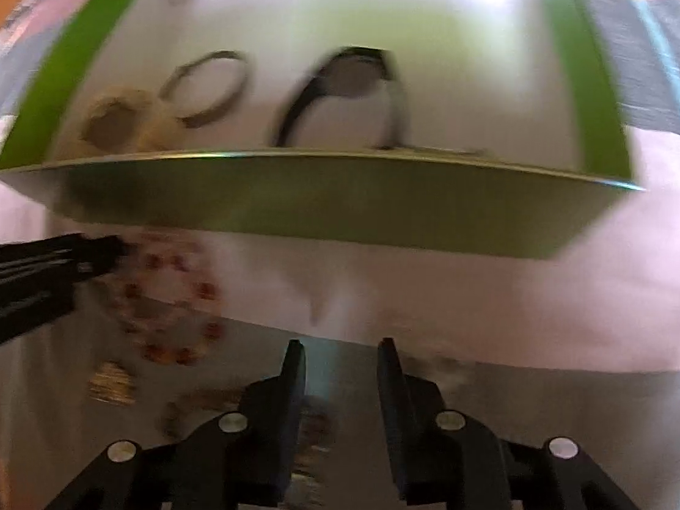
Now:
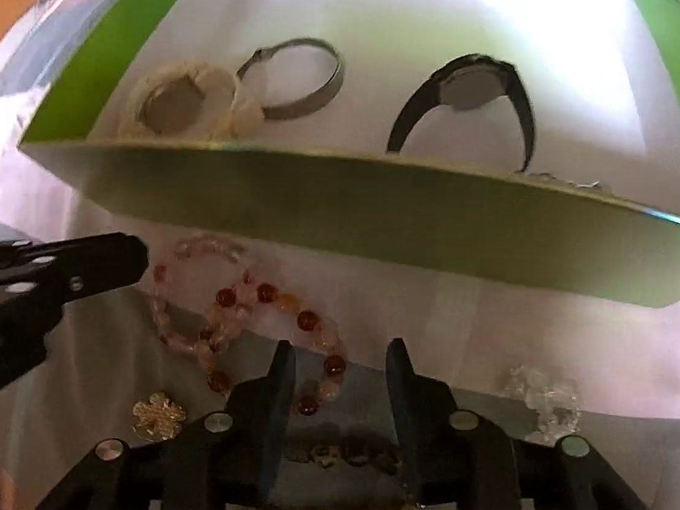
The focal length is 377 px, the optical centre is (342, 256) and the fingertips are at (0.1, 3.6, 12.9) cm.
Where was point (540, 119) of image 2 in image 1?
[418, 96]
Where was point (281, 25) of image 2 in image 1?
[205, 39]
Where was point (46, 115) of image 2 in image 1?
[14, 141]
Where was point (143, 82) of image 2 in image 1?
[87, 106]
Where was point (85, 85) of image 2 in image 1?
[41, 114]
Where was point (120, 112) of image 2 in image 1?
[71, 134]
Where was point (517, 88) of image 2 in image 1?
[388, 72]
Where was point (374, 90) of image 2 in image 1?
[279, 88]
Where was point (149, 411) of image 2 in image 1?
[101, 378]
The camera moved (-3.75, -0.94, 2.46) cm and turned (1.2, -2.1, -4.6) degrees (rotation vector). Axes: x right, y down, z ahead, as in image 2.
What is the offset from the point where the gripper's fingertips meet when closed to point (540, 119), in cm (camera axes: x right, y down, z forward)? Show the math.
Match in image 1: (418, 96)
Lens distortion: too large to triangulate
Estimated depth ≈ 15.1 cm
Right of the camera ≈ 9.3 cm
Down from the camera ≈ -6.4 cm
Offset = (right, down, depth) − fingertips = (9.3, -6.4, 15.1) − (0.1, 3.6, 12.9) = (9.2, -10.0, 2.2) cm
Would closing now pinch that exact spot? no
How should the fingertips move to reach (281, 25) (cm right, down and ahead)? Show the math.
Match in image 1: (205, 39)
Lens distortion: too large to triangulate
Estimated depth ≈ 19.8 cm
Right of the camera ≈ -3.7 cm
Down from the camera ≈ -14.2 cm
Offset = (right, down, depth) − fingertips = (-3.7, -14.2, 19.8) − (0.1, 3.6, 12.9) = (-3.8, -17.8, 6.9) cm
Would closing now pinch that exact spot? no
